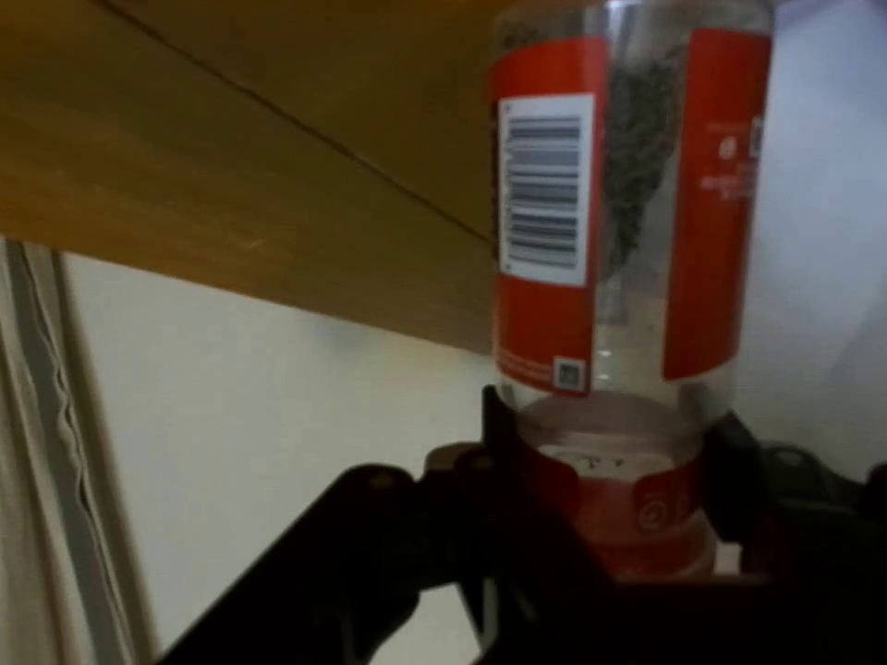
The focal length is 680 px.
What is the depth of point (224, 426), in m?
0.552
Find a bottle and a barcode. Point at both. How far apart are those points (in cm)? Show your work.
Bottle: pixel (631, 77), depth ≈ 11.1 cm
Barcode: pixel (544, 123), depth ≈ 11.9 cm
Difference in the image plane ≈ 1.4 cm
Depth difference = 11.9 − 11.1 = 0.8 cm
Distance = √(difference in the image plane² + depth difference²) = √(1.4² + 0.8²) = 1.6 cm
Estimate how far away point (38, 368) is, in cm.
60.9
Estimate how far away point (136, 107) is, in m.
0.171
